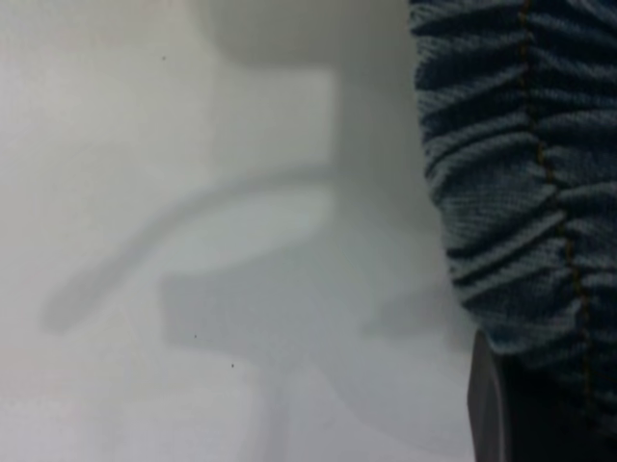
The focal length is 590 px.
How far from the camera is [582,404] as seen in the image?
101 mm

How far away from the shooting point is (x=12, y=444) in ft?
0.810

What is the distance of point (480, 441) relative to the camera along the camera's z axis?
121 millimetres

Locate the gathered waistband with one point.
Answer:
(512, 192)
